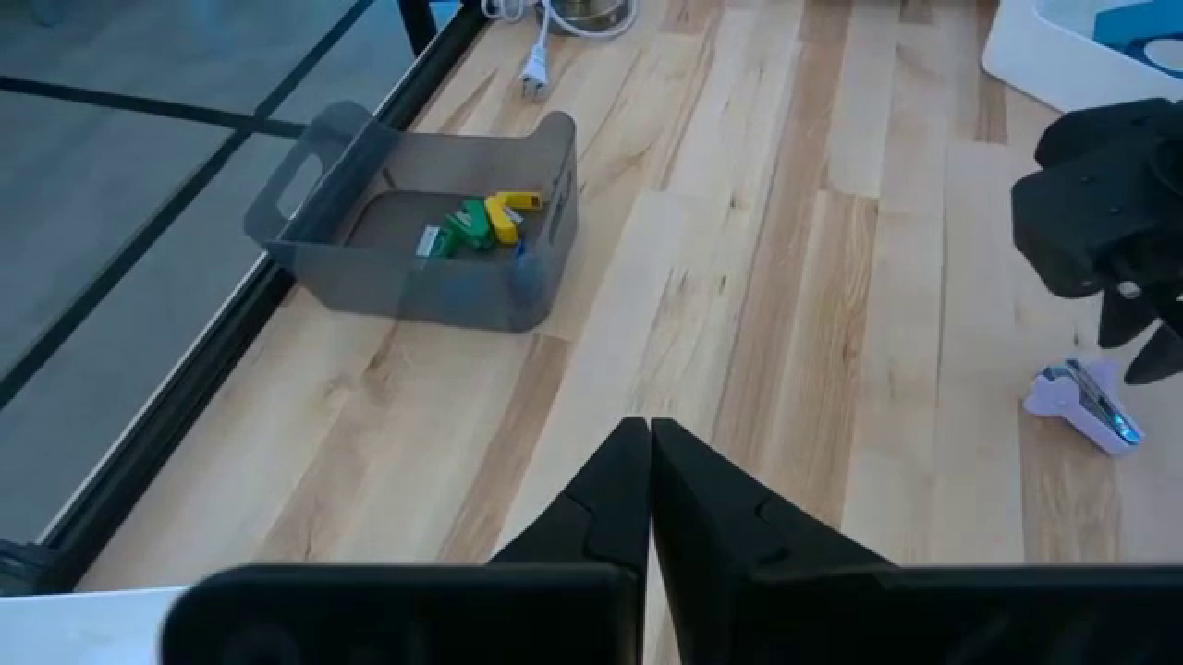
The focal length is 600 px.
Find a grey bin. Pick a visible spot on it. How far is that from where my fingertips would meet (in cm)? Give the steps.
Where the fingertips would meet: at (650, 443), depth ≈ 11.0 cm
Grey bin: at (400, 176), depth ≈ 48.7 cm
Forward = object depth − fingertip depth = 48.7 − 11.0 = 37.7 cm
Right of the fingertips ≈ -16.9 cm
Down from the fingertips ≈ -15.1 cm
Distance = √(forward² + right² + down²) = √(37.7² + (-16.9)² + (-15.1)²) = 44.0 cm
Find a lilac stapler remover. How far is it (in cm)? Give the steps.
Pixel: (1074, 388)
Edges: (1041, 372), (1132, 420)
Span in the image = √((1132 − 1041)² + (420 − 372)²) = 103 px
Physical span ≈ 5.4 cm
Distance = focal length × physical span / span in the image = 600 × 5.4 / 103 = 31.5 cm
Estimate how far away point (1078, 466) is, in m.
0.321
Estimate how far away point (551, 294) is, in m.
0.406
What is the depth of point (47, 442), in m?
1.407
